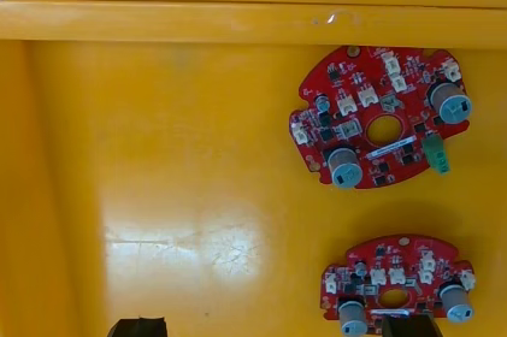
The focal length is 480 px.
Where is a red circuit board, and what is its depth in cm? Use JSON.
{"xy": [420, 268], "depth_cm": 27.6}
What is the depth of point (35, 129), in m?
0.25
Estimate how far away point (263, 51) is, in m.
0.24
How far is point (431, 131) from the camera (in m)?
0.25
